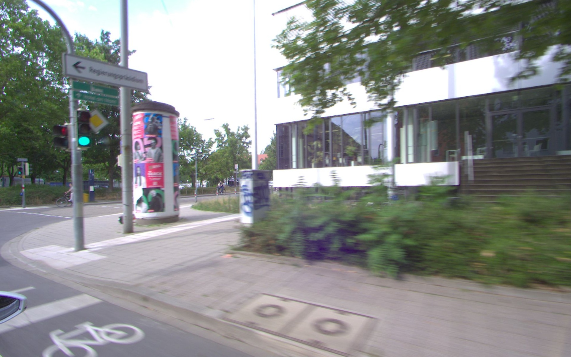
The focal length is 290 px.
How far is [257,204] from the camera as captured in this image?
6.66 metres

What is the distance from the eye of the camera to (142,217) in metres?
10.1

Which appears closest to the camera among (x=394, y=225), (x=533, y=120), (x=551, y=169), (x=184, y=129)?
(x=394, y=225)

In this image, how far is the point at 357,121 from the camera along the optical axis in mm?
22403

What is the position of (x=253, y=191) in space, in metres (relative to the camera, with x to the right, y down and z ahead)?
(-0.72, 0.16, 6.51)

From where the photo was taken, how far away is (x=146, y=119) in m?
10.0

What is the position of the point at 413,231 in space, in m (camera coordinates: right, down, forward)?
(2.00, 0.71, 4.58)

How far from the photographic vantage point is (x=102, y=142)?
28288 millimetres

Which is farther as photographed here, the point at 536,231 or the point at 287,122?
the point at 287,122

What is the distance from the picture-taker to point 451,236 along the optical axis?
4.01 metres

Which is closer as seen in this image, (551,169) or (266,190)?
(266,190)

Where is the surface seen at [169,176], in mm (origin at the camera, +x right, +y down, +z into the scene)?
(-4100, -258, 10313)

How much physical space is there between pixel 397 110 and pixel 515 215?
2.85 metres

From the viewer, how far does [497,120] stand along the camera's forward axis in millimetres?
20777

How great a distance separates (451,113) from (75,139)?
21801mm

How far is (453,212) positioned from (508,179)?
656 cm

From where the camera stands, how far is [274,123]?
2051 centimetres

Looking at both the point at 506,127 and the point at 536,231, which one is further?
the point at 506,127

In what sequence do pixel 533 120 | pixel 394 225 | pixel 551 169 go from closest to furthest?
pixel 394 225
pixel 551 169
pixel 533 120

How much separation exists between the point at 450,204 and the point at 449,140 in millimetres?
20495

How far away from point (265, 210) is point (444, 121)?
1807cm

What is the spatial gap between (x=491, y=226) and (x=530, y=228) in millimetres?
554

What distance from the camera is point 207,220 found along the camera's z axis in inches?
413
